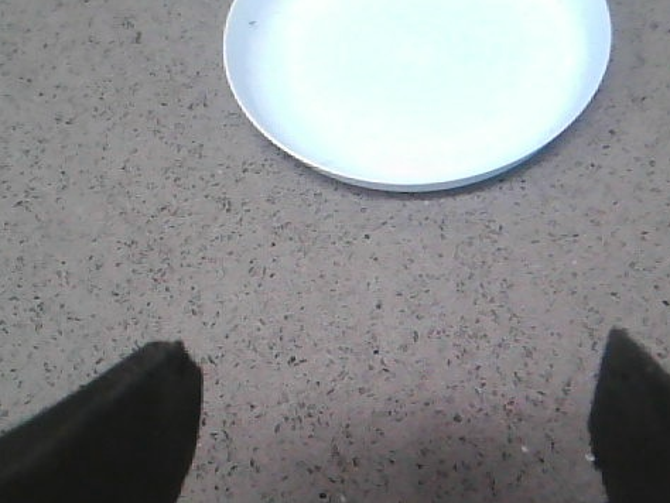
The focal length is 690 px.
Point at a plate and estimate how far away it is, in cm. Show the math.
Position in the image: (410, 60)
Edge pixels: (225, 60), (607, 60)
Span in the image = 607 - 225 = 382 px
Real span ≈ 17.8 cm
Depth = focal length × real span / span in the image = 690 × 17.8 / 382 = 32.2 cm
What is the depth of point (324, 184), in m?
0.313
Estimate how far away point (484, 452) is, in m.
0.251
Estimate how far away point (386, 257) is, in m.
0.293
